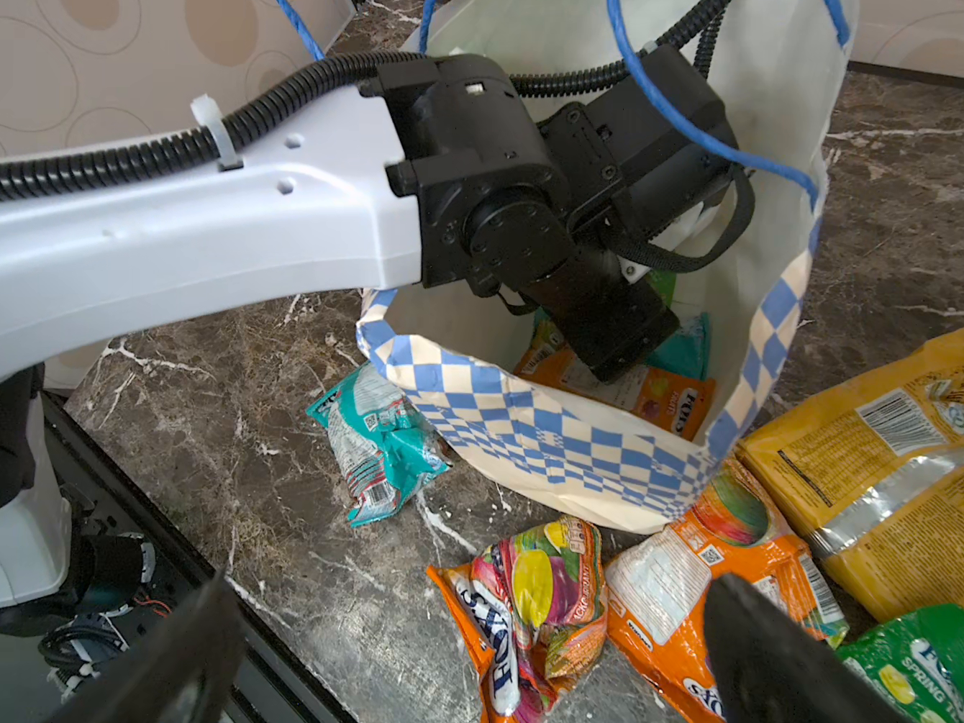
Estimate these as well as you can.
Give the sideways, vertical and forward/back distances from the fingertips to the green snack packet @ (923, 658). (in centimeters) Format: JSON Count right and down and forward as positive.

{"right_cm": 25.3, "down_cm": 18.8, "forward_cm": 10.6}

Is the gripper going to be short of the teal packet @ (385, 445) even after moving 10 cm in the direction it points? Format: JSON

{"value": true}

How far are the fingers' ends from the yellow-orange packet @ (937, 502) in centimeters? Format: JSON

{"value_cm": 37.2}

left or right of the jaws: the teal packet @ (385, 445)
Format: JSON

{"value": "left"}

